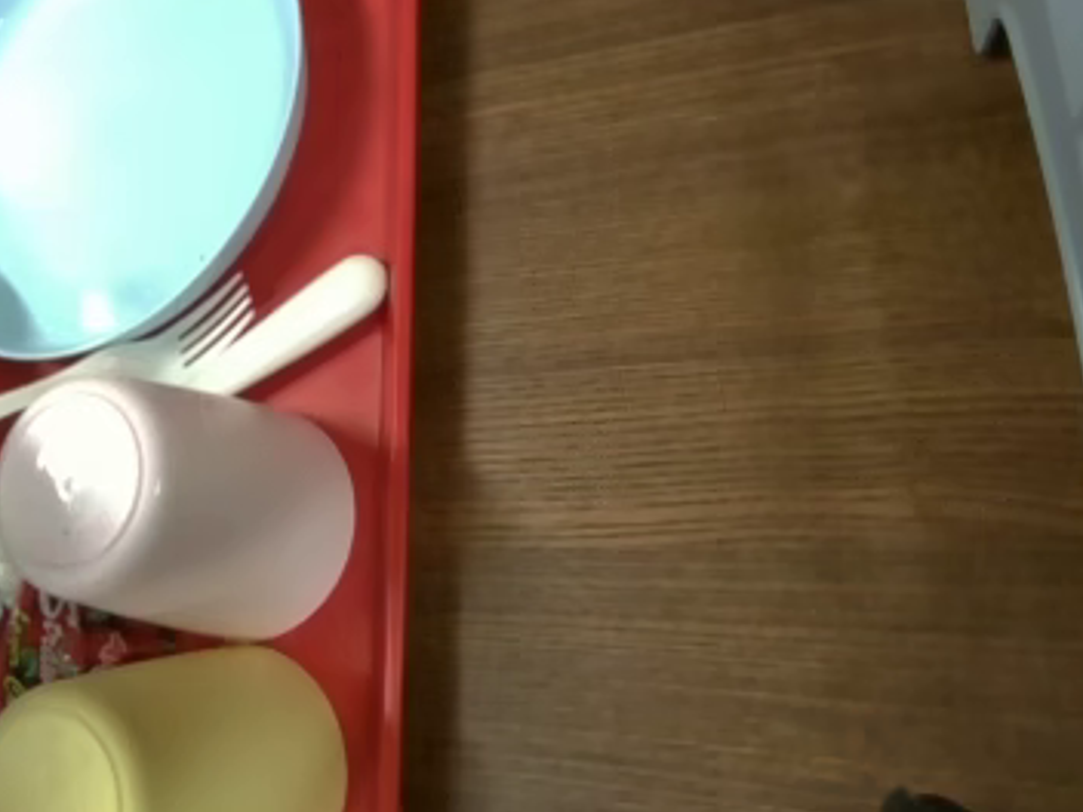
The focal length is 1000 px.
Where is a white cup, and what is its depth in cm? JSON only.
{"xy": [170, 487], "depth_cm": 23.7}
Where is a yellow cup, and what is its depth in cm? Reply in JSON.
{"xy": [158, 770], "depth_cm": 23.0}
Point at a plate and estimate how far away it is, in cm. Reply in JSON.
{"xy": [103, 109], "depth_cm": 37.7}
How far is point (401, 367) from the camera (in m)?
0.297
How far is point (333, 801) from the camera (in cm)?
28.7
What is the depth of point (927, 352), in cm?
25.2
